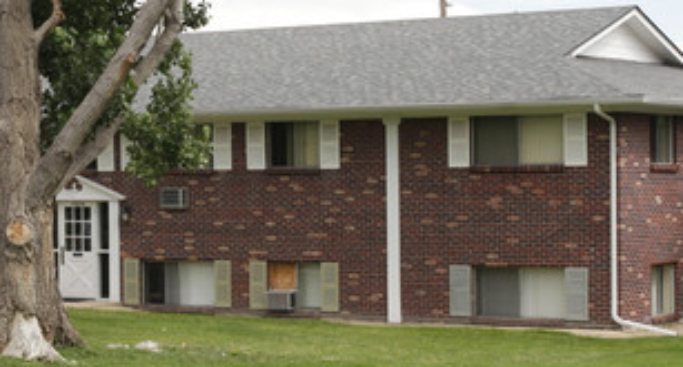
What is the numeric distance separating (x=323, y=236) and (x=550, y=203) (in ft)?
14.5

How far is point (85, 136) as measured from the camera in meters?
17.9

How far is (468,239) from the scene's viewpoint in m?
25.4

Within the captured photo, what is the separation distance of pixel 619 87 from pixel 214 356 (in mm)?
9939

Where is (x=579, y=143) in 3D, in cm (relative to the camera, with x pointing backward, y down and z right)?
(-2476, -70, 419)

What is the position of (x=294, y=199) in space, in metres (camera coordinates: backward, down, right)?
(-26.82, 0.30, -0.91)

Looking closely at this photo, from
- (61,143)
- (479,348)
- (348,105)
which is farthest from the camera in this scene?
(348,105)

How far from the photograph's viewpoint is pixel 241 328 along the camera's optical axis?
948 inches

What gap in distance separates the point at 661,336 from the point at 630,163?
320cm

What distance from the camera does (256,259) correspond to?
2710 cm

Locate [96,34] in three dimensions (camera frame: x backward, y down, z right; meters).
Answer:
(-18.04, -1.97, -3.23)

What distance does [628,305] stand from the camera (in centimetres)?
2473

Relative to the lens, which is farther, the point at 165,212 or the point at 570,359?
the point at 165,212

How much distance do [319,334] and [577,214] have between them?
5.21 metres

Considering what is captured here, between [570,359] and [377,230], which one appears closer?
[570,359]

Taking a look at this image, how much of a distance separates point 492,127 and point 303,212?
4042 mm

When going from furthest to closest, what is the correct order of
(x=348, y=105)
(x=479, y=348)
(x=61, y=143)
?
(x=348, y=105), (x=479, y=348), (x=61, y=143)

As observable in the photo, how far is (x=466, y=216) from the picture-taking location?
25.5 m

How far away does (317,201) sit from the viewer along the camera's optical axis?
2664 centimetres

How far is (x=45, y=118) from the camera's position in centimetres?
2072

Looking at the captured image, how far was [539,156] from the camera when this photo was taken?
82.4 feet

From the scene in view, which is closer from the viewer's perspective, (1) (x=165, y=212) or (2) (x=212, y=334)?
(2) (x=212, y=334)

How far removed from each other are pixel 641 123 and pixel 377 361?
920 centimetres
